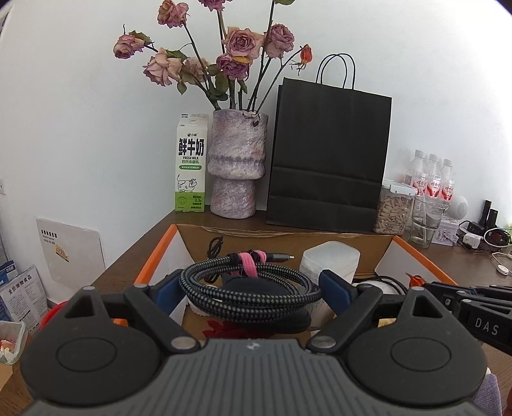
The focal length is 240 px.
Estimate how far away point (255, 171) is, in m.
0.52
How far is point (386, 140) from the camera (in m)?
0.46
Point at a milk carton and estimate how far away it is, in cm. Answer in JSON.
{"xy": [191, 163], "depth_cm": 53.5}
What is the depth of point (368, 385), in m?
0.04
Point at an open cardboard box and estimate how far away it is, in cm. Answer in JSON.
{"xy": [288, 238], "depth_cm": 31.9}
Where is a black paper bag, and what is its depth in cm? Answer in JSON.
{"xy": [330, 154], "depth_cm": 49.2}
